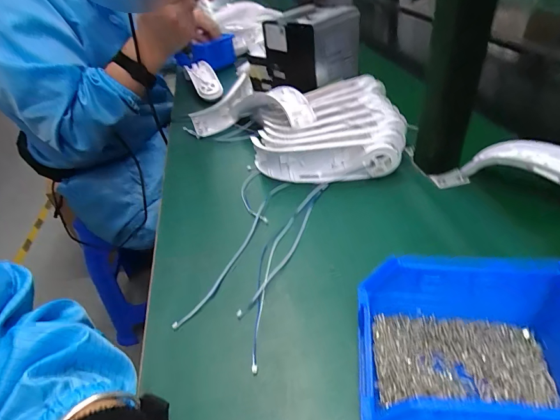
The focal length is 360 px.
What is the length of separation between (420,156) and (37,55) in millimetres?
570

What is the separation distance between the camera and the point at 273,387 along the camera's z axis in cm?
27.3

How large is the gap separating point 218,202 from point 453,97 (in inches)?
18.35

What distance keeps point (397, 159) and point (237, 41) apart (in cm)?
67.9

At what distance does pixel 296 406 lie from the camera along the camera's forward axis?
0.853 ft

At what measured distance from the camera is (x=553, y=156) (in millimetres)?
408

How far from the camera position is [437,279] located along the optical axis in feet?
0.865

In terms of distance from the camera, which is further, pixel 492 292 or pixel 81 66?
pixel 81 66

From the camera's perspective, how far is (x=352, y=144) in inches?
17.65

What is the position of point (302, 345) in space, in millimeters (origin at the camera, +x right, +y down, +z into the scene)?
(20, 116, 303)

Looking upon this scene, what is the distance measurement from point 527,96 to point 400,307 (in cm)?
176.0

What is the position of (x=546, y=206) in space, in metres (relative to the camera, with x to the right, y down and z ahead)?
(0.319, -0.004, 0.427)

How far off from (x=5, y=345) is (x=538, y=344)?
0.357m

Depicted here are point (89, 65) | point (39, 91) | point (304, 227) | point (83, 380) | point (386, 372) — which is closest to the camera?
point (83, 380)

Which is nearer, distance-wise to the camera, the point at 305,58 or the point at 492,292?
the point at 492,292

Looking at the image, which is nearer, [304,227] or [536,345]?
[536,345]

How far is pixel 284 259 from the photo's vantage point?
0.373 metres

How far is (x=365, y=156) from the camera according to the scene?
0.447 m

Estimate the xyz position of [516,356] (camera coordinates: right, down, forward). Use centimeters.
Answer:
(17.0, 10.5, 25.6)

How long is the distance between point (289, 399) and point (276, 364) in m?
0.030

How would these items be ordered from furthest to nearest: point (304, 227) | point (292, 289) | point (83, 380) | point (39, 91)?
point (39, 91) > point (304, 227) > point (292, 289) > point (83, 380)

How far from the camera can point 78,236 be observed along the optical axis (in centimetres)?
89.6

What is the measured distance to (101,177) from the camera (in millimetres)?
743
